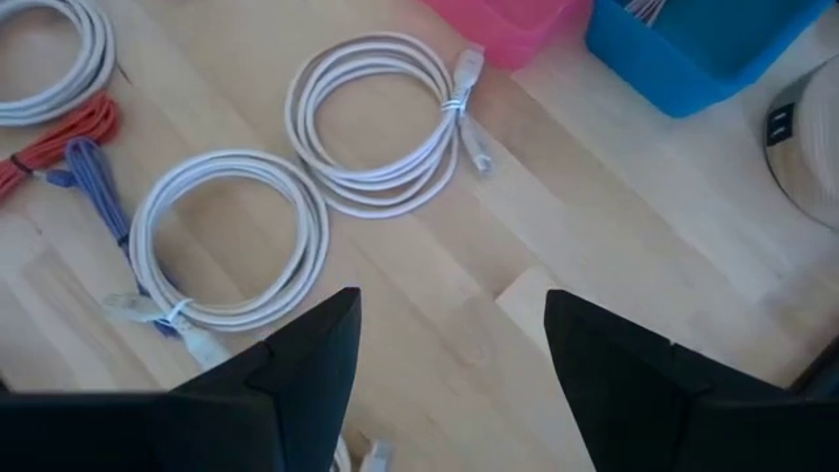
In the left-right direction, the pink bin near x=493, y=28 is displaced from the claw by 5cm to the right.
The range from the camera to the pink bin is 32cm.
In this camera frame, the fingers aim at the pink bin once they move up.
